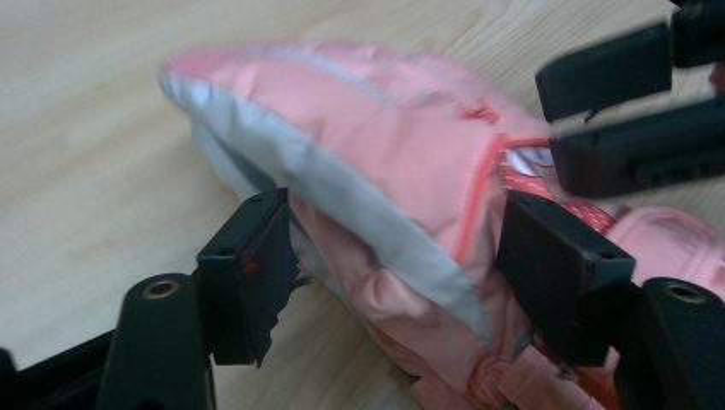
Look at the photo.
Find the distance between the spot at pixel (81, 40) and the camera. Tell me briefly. Roughly 8.1 inches.
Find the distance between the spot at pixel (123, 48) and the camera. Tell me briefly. Roughly 8.1 inches.
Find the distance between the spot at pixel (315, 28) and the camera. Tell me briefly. Roughly 9.0 inches.
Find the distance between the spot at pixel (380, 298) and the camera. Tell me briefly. Roughly 3.6 inches.
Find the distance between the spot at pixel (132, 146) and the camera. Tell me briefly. Roughly 7.1 inches.
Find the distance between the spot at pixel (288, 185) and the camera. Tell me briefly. Roughly 4.1 inches.
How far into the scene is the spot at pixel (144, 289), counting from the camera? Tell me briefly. Its depth is about 2.6 inches.
